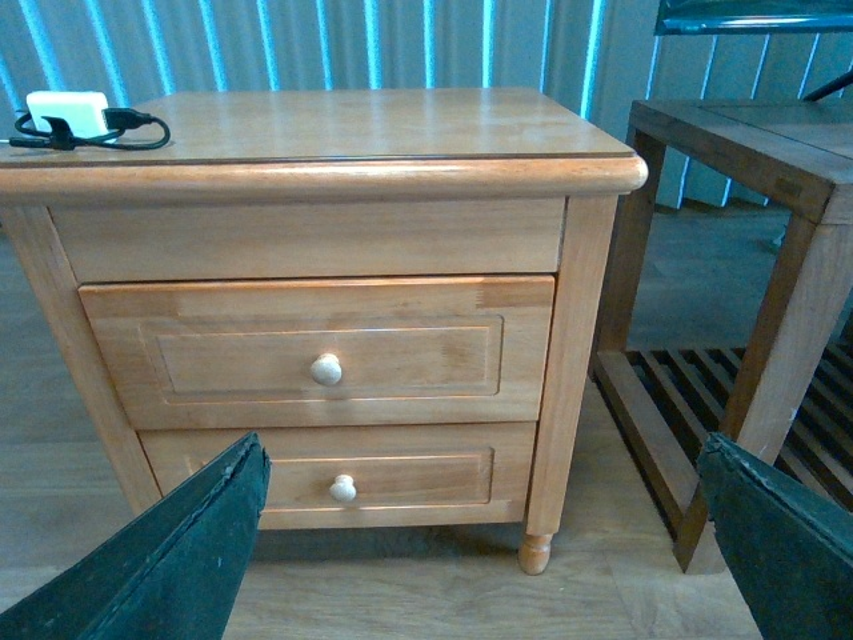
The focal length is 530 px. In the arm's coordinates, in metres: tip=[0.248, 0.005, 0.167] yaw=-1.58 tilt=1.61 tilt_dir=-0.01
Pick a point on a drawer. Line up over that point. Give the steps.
Drawer: at (321, 352)
Going straight down, the gripper lands: below the picture
Error right in the picture: about -0.101 m
Error up in the picture: about 0.294 m
Picture right, in the arm's axes = (cos(yaw), sin(yaw)) = (cos(-1.58), sin(-1.58)) = (-0.009, -1.000)
Picture up, in the arm's axes = (-sin(yaw), cos(yaw)) = (1.000, -0.009)
Move = error right * picture right + error up * picture up = -0.101 * (-0.009, -1.000) + 0.294 * (1.000, -0.009) = (0.295, 0.098) m
New position = tip + move = (0.248, 0.005) + (0.295, 0.098) = (0.543, 0.103) m
Length of the move = sqrt(0.295^2 + 0.098^2) = 0.311 m
Lined up before moving (within 0.02 m)? 0.311 >= 0.02, so no
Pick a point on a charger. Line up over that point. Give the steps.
Charger: at (67, 112)
Going straight down, the gripper lands: below the picture
Error right in the picture: about -0.269 m
Error up in the picture: about 0.327 m
Picture right, in the arm's axes = (cos(yaw), sin(yaw)) = (cos(-1.58), sin(-1.58)) = (-0.009, -1.000)
Picture up, in the arm's axes = (-sin(yaw), cos(yaw)) = (1.000, -0.009)
Move = error right * picture right + error up * picture up = -0.269 * (-0.009, -1.000) + 0.327 * (1.000, -0.009) = (0.329, 0.266) m
New position = tip + move = (0.248, 0.005) + (0.329, 0.266) = (0.577, 0.271) m
Length of the move = sqrt(0.329^2 + 0.266^2) = 0.423 m
Lined up before moving (within 0.02 m)? 0.423 >= 0.02, so no
